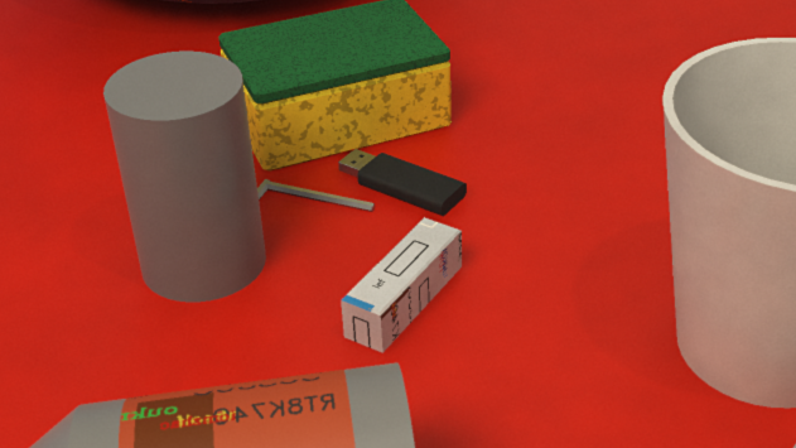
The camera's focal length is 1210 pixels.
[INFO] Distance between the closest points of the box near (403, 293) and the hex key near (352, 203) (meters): 0.03
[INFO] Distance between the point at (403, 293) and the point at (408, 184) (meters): 0.08
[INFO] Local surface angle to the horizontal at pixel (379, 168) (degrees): 0
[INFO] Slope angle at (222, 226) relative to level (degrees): 90
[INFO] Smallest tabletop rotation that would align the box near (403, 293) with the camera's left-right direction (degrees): 57
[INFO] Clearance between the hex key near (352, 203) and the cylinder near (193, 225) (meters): 0.01
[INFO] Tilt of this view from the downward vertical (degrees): 53
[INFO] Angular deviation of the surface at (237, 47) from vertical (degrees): 89
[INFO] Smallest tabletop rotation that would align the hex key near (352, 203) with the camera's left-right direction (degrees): 22
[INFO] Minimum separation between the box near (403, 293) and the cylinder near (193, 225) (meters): 0.05
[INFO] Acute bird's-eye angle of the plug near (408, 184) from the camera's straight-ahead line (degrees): 53
